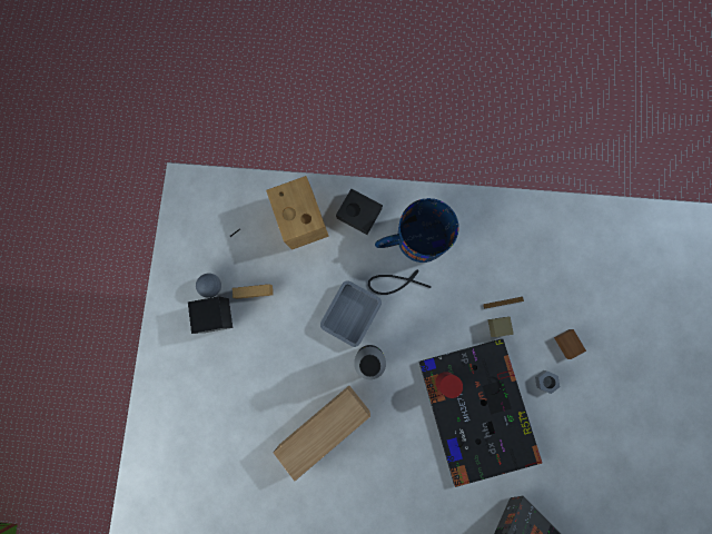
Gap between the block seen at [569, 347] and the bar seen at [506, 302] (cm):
7.9
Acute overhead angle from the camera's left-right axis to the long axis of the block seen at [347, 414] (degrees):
40
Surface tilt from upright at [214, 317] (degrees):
90
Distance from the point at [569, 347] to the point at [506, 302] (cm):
12.3
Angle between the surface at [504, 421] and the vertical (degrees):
90
